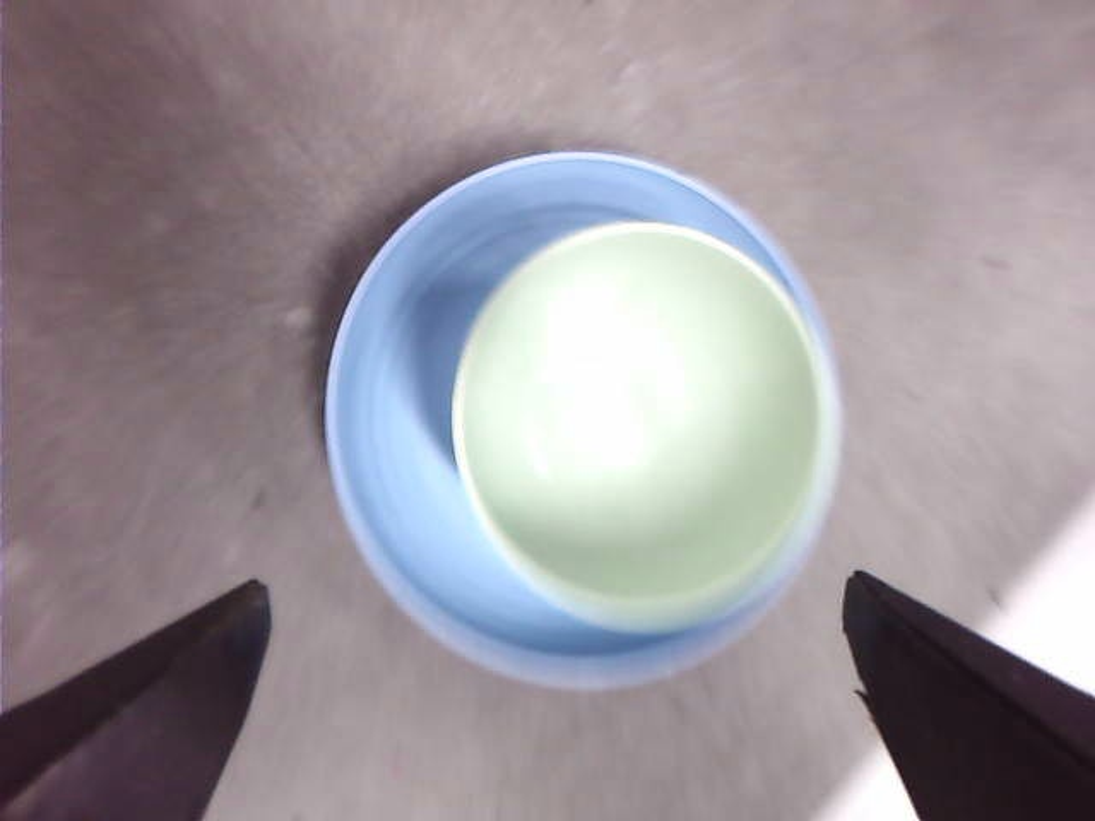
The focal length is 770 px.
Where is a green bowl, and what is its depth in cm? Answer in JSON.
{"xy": [640, 418], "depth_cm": 32.2}
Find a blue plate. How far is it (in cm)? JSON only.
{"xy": [423, 543], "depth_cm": 28.7}
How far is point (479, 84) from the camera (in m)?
0.315
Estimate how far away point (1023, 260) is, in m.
0.381
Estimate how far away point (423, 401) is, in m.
0.295
